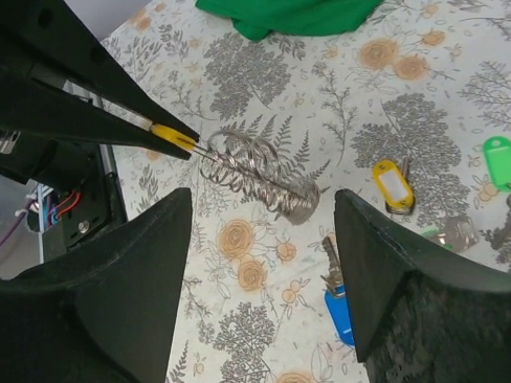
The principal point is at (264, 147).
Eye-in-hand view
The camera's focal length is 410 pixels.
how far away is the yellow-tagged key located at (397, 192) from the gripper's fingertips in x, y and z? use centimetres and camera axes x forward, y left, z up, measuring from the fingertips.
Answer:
(19.3, -11.2, -1.9)
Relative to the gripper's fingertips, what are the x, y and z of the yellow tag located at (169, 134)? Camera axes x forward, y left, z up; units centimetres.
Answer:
(5.8, 4.7, 2.5)
